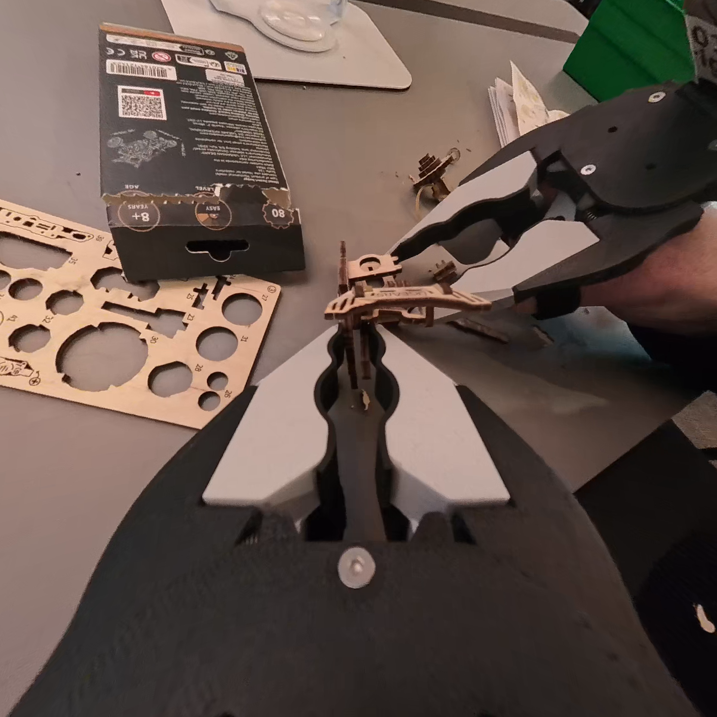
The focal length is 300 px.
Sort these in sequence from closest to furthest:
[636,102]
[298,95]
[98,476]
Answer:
[98,476], [636,102], [298,95]

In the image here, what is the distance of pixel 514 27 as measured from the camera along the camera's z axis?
0.498 m

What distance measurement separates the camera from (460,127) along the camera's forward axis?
32.1cm

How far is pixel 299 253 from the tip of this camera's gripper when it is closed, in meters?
0.065

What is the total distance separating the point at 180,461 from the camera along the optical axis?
0.233ft

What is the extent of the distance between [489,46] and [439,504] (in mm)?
632

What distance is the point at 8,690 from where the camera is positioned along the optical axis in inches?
3.81

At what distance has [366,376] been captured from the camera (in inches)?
5.70

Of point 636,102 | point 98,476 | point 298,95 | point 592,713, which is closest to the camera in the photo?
point 592,713

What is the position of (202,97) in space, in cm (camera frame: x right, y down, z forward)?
(-10.1, -17.0, 19.5)

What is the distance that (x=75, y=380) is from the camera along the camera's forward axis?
0.136 m

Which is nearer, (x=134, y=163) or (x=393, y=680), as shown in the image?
(x=393, y=680)

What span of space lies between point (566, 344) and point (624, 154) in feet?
0.419

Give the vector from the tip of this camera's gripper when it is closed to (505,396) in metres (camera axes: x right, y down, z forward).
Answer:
(0.096, 0.040, 0.044)

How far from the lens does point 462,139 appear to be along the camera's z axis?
312 mm

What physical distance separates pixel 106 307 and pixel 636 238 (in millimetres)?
250

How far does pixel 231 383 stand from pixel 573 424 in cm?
21.4

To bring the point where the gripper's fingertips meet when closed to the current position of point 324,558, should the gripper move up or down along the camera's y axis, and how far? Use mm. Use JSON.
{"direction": "down", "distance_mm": 49}

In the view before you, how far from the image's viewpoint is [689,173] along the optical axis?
124 millimetres

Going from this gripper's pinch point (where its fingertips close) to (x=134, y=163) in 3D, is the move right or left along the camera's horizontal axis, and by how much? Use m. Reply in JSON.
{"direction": "left", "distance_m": 0.117}

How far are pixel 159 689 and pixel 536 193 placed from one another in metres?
0.232

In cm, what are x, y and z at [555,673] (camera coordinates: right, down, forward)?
(2.6, 4.1, 3.9)

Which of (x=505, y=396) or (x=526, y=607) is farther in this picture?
(x=505, y=396)

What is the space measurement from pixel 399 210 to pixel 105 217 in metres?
0.194

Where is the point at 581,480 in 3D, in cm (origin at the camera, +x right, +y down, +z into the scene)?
(13.6, 7.5, 18.4)

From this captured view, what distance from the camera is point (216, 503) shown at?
0.063m

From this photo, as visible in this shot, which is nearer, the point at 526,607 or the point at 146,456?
the point at 526,607
